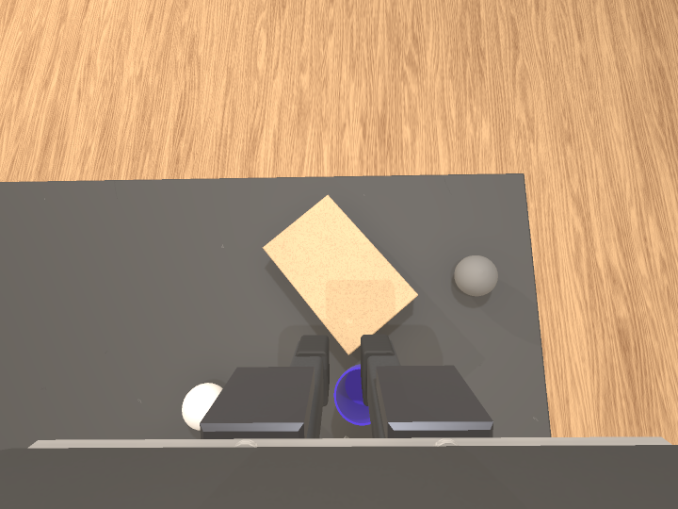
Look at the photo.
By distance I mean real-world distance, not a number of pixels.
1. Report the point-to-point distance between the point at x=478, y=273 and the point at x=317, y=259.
approximately 15.1 cm
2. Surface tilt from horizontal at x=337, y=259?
approximately 0°
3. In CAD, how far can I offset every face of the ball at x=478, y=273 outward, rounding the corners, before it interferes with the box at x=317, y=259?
approximately 4.2 cm
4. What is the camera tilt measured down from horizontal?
approximately 76°
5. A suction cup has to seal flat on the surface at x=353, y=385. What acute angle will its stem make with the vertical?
approximately 0°
